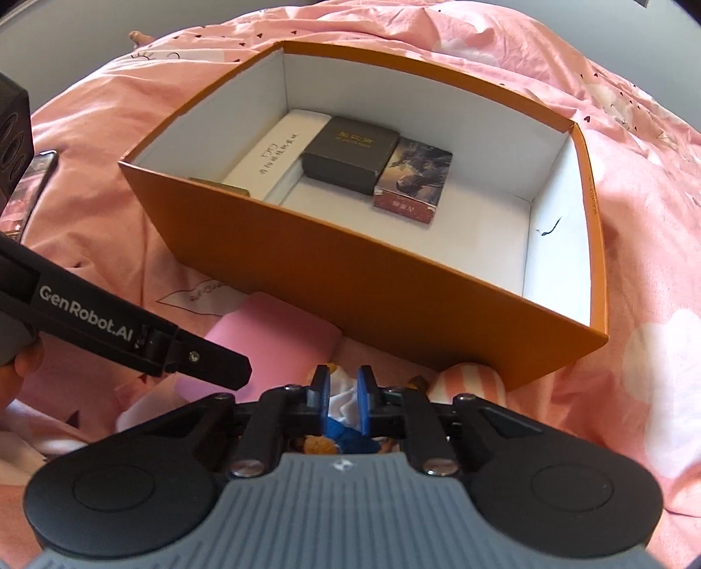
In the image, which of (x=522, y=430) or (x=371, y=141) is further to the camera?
(x=371, y=141)

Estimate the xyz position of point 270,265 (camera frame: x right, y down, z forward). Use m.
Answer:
(-0.045, -0.018, 0.192)

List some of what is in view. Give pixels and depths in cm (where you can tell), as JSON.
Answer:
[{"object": "orange box", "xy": [394, 280], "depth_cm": 15.1}, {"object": "small plush toy", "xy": [342, 401]}, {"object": "white case", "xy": [281, 158], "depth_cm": 28.2}]

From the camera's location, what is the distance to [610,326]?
177 mm

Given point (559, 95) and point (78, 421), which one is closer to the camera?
point (78, 421)

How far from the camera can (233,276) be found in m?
0.231

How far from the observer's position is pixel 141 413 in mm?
162

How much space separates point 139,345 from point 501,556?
119mm

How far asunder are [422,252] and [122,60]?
1.768ft

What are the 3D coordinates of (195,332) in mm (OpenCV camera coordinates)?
(-116, 29, 237)

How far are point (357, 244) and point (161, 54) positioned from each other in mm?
513

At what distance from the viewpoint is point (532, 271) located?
0.250 metres

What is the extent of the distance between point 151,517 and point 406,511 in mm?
43

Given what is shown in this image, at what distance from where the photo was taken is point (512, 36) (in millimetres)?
407

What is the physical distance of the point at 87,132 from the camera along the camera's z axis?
0.208 meters

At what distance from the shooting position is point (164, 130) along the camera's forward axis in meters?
0.186

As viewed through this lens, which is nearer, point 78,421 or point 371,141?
point 78,421

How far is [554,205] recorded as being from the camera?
23.5cm
